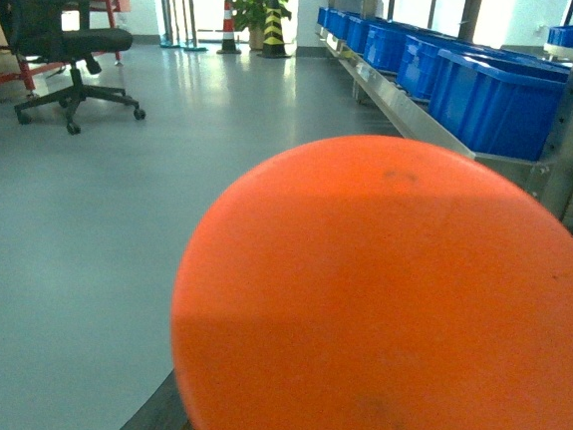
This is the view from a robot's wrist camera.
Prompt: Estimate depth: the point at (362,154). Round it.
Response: 8 centimetres

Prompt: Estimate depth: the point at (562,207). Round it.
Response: 77 centimetres

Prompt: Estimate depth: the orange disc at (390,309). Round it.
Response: 6 centimetres

